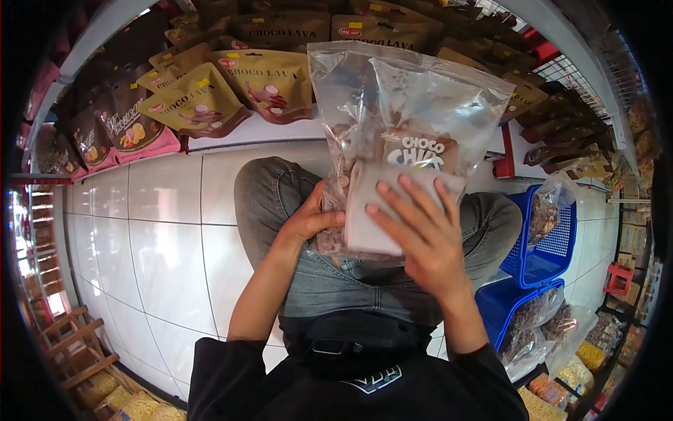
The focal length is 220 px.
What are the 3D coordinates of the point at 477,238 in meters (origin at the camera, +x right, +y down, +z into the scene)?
(0.284, 0.059, 0.376)

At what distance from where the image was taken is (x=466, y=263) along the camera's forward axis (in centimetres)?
38.8

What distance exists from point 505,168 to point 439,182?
0.514m

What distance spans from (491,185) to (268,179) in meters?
0.678

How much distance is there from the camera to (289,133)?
444 mm

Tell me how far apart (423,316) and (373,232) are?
0.323m

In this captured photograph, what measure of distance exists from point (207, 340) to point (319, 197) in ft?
1.102

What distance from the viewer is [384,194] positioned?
0.790ft

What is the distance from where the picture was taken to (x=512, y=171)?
0.528 metres

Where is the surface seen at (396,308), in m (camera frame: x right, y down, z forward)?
(0.120, 0.209, 0.411)

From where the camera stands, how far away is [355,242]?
9.13 inches

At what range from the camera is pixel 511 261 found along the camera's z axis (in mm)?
464

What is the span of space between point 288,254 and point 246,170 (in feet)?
0.611

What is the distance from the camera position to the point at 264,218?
0.388 metres

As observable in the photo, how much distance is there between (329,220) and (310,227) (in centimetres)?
4.1

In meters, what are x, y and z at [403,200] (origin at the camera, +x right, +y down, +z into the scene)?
(0.072, -0.010, 0.237)

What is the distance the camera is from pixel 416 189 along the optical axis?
0.239 m

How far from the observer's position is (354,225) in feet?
0.772
